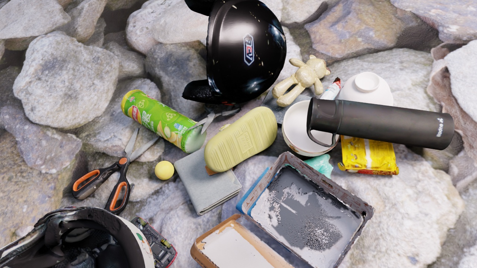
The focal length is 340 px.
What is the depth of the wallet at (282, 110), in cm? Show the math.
Edge pixels: (278, 125), (310, 96)
True span across the view: about 9.8 cm
Span in the image = sqrt((310 - 278)^2 + (125 - 96)^2) = 43 px
Depth = focal length * true span / span in the image = 340 * 9.8 / 43 = 77.5 cm
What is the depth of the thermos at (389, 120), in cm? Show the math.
Edge pixels: (306, 121), (454, 131)
True span across the view: about 26.9 cm
Span in the image = sqrt((454 - 306)^2 + (131 - 121)^2) = 148 px
Depth = focal length * true span / span in the image = 340 * 26.9 / 148 = 61.8 cm
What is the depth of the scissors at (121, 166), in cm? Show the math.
Edge pixels: (155, 137), (117, 214)
True span across the view: about 19.0 cm
Span in the image = sqrt((155 - 117)^2 + (214 - 137)^2) = 86 px
Depth = focal length * true span / span in the image = 340 * 19.0 / 86 = 75.1 cm
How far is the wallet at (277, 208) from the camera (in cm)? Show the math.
Edge pixels: (255, 200), (314, 246)
True span across the view: about 13.9 cm
Span in the image = sqrt((314 - 255)^2 + (246 - 200)^2) = 75 px
Depth = focal length * true span / span in the image = 340 * 13.9 / 75 = 63.0 cm
